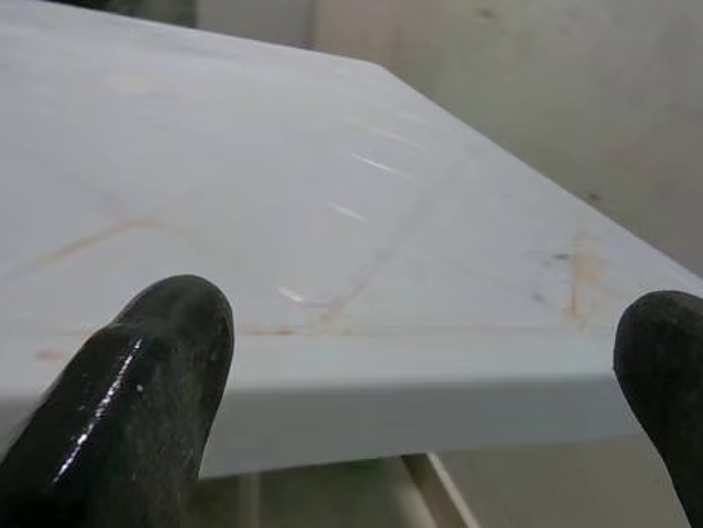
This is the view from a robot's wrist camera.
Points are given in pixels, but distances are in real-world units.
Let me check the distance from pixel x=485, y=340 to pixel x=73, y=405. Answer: Just about 22.9 centimetres.
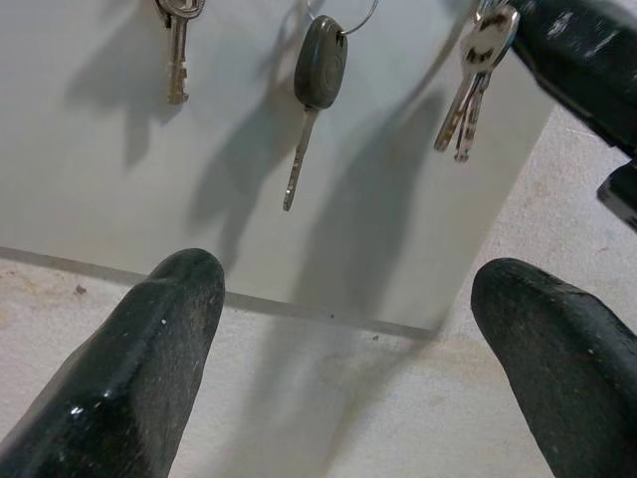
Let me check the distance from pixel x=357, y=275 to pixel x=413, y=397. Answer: Just about 11.3 centimetres.
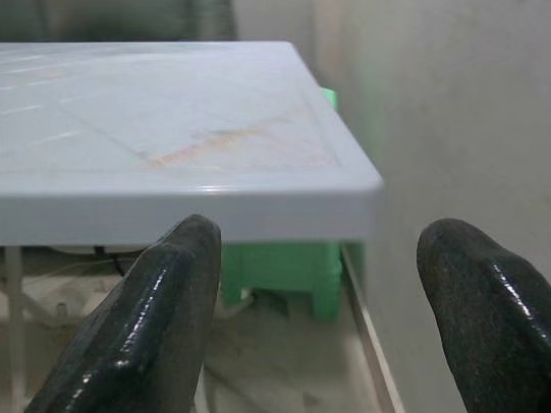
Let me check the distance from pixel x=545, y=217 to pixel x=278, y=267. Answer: Just about 71.9 centimetres.
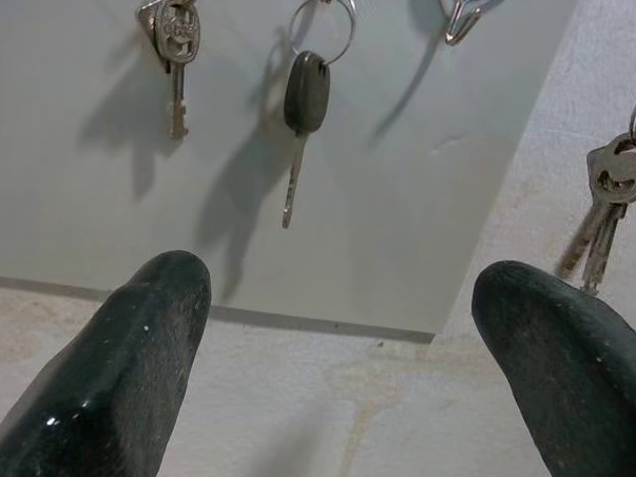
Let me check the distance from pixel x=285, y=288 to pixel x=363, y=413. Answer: Just about 11.6 centimetres.
